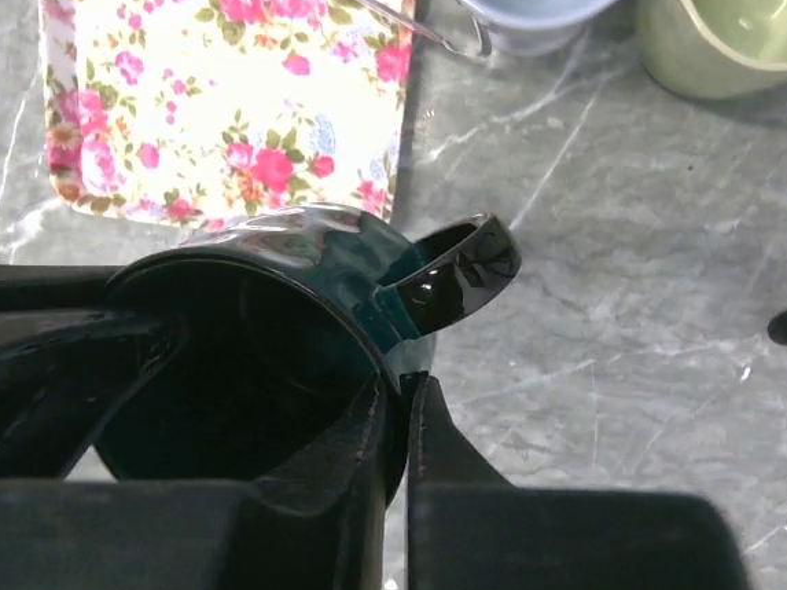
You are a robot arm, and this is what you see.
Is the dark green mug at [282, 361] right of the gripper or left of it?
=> Left
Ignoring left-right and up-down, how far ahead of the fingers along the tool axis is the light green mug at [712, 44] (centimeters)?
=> 11.5 cm
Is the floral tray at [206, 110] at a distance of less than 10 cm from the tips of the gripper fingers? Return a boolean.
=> False
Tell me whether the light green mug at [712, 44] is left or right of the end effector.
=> Right
